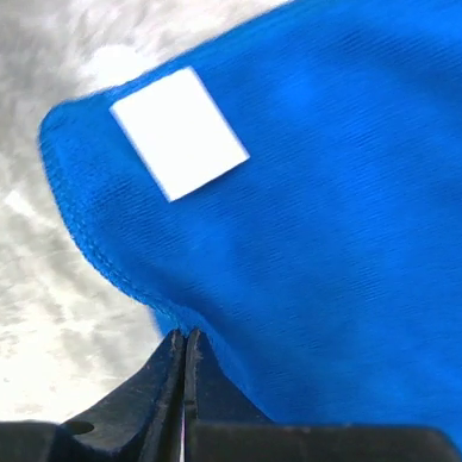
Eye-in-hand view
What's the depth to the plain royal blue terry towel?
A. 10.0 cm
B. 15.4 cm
B
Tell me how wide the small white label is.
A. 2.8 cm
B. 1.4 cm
A
